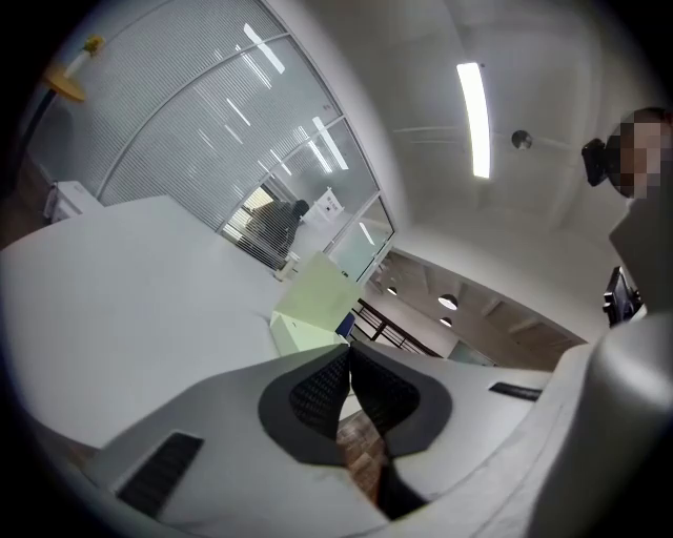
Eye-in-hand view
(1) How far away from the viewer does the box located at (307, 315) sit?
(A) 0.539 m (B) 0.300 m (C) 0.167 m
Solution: (A) 0.539 m
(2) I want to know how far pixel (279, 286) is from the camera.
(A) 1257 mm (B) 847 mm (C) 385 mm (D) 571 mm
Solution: (B) 847 mm
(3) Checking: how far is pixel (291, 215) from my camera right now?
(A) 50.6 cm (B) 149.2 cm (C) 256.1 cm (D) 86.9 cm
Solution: (B) 149.2 cm
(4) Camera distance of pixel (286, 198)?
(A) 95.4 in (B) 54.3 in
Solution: (B) 54.3 in
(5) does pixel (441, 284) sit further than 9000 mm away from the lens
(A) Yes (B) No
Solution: (B) No
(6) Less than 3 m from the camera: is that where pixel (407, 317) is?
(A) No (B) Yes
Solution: (A) No
